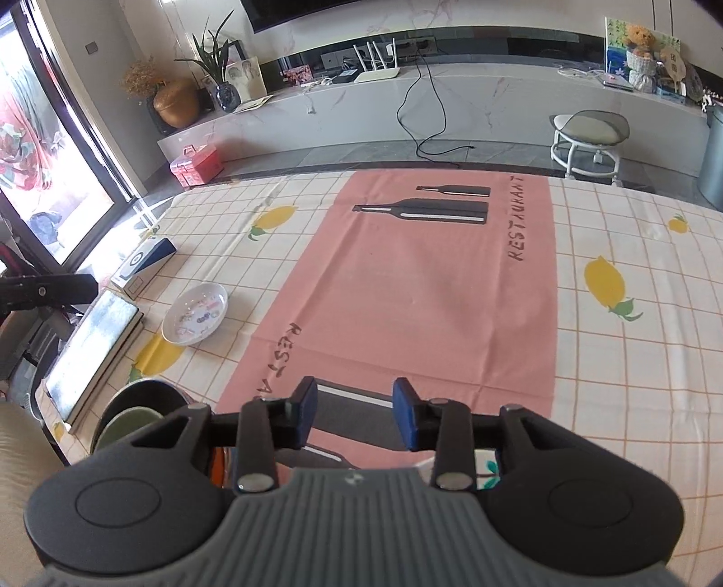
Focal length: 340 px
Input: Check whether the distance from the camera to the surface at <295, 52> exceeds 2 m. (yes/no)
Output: No.
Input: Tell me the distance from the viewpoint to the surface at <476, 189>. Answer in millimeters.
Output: Around 391 mm.
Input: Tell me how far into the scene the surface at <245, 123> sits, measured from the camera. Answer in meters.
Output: I'd say 1.531 m.
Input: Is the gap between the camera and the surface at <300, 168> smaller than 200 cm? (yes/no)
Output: Yes.
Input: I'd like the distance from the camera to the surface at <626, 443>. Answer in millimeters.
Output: Estimated at 174 mm.
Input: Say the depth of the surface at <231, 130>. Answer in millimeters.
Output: About 1592 mm.
